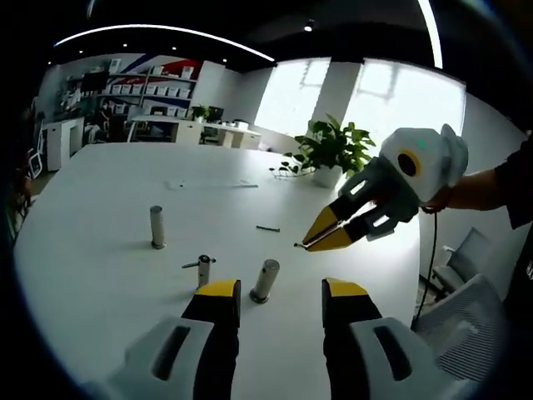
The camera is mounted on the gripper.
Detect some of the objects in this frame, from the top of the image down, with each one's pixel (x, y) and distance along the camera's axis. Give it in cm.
computer monitor: [155, 110], 333.4 cm
green potted plant: [200, 112], 266.9 cm
computer monitor: [216, 114], 316.8 cm
white cabinet: [184, 132], 231.2 cm
white desk: [233, 137], 329.2 cm
white cabinet: [251, 142], 315.9 cm
green potted plant: [331, 150], 74.9 cm
metal cylinder: [157, 241], 21.5 cm
metal cylinder: [204, 261], 16.2 cm
metal cylinder: [260, 293], 20.0 cm

